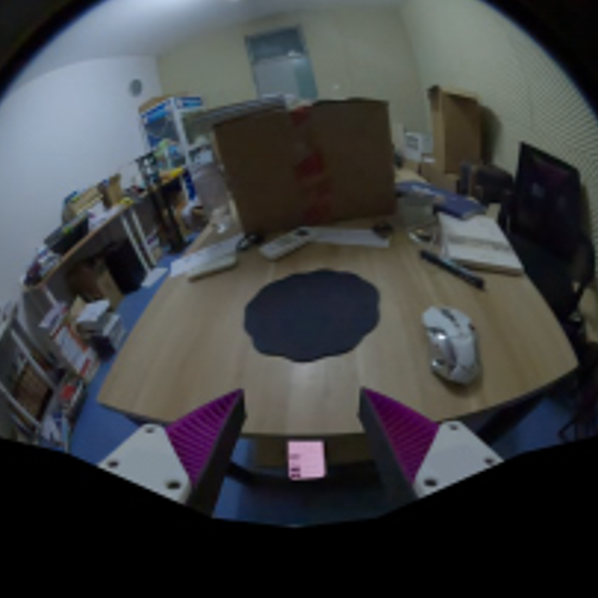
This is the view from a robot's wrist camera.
depth from camera for the grey computer mouse seen at x=452, y=343
(Unit: inches) -> 9.9
The wooden table seen at x=201, y=334 nearer to the lens than pixel x=198, y=372? -> no
Quick check: how far is the wooden table seen at x=201, y=334 from pixel x=399, y=328? (Unit: inches) -> 12.2
How far is the large brown cardboard box seen at x=301, y=166 from where the picture was taken? (Unit: inches) -> 21.4
Say which is more distant from the camera: pixel x=134, y=375 or pixel x=360, y=86. -> pixel x=360, y=86
How far are the large brown cardboard box seen at x=301, y=166 and pixel x=393, y=378 from each other? (Unit: inches) -> 19.3
How far is the grey computer mouse seen at x=452, y=343 located from pixel x=496, y=357? (Unit: inches) -> 3.7
From the camera, how far is pixel x=458, y=284? (Unit: inches) -> 15.1
